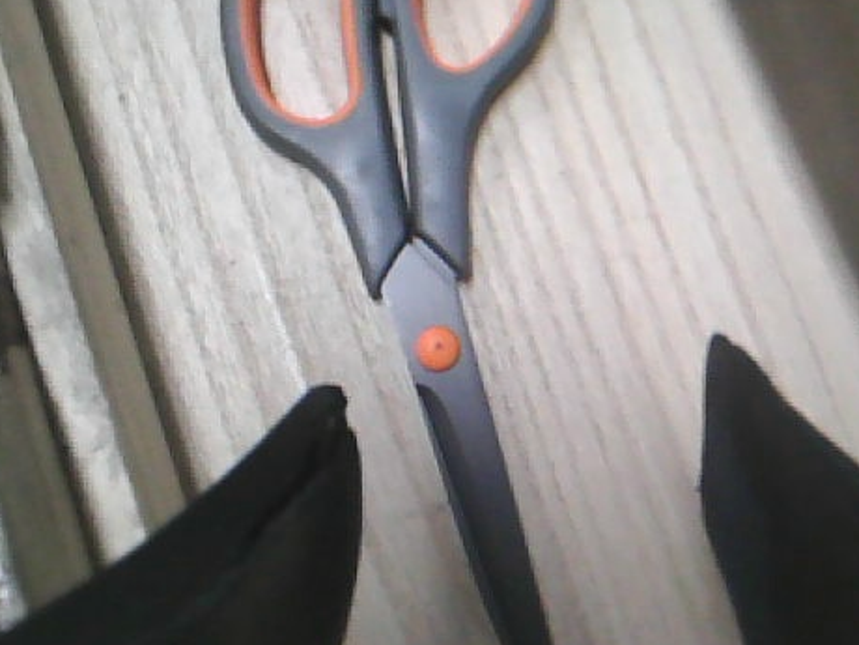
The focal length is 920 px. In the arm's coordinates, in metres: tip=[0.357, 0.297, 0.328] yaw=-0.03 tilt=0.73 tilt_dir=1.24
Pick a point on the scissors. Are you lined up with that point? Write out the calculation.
Scissors: pixel (437, 176)
Where the gripper would land if lowered straight down: (440, 475)
Error right in the picture: about -0.004 m
Error up in the picture: about 0.063 m
Picture right, in the arm's axes = (cos(yaw), sin(yaw)) = (cos(-0.03), sin(-0.03)) = (1.000, -0.030)
Picture up, in the arm's axes = (-sin(yaw), cos(yaw)) = (0.030, 1.000)
Move = error right * picture right + error up * picture up = -0.004 * (1.000, -0.030) + 0.063 * (0.030, 1.000) = (-0.002, 0.063) m
New position = tip + move = (0.357, 0.297) + (-0.002, 0.063) = (0.355, 0.360) m
Distance to move = sqrt((-0.002)^2 + 0.063^2) = 0.063 m
Lined up (within 0.02 m)? 0.063 >= 0.02, so no
